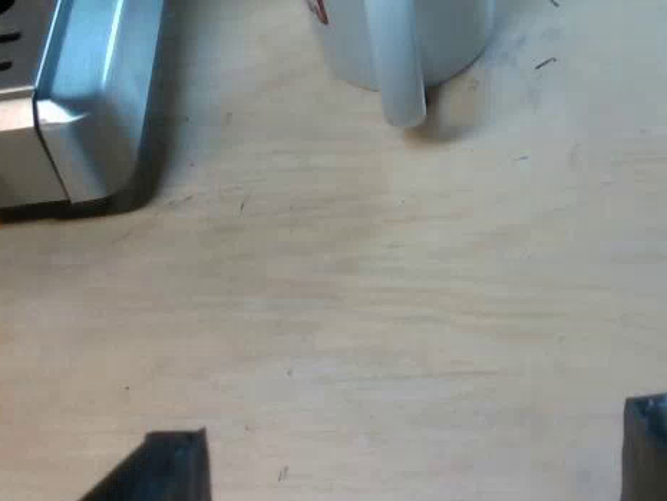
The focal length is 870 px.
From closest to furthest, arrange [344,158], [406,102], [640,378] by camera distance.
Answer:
[640,378] < [406,102] < [344,158]

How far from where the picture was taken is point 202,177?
0.376m

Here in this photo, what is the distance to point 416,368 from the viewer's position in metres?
0.305

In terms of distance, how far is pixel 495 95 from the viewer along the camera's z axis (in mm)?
367

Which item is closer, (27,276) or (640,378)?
(640,378)

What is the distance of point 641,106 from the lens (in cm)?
34.7

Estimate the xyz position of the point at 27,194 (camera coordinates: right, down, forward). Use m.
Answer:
(-0.121, -0.022, 0.362)

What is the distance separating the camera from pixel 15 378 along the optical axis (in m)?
0.339

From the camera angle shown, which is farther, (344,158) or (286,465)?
(344,158)

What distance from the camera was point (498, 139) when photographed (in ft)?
1.160

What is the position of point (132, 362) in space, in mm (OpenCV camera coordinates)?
(-75, 42, 332)

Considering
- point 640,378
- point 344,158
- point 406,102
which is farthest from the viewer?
point 344,158

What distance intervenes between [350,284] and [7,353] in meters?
0.134

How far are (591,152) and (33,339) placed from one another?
228mm

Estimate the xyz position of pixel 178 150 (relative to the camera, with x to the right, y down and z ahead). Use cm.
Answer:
(-6.7, -4.3, 38.8)

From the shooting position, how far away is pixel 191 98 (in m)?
0.404

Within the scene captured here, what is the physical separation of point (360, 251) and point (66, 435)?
0.126 m

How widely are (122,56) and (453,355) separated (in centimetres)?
18.0

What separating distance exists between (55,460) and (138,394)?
0.036 m

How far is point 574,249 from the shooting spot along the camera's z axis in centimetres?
31.7

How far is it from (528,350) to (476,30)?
0.145 m

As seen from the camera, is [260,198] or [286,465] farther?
[260,198]

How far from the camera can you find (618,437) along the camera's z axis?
275 mm
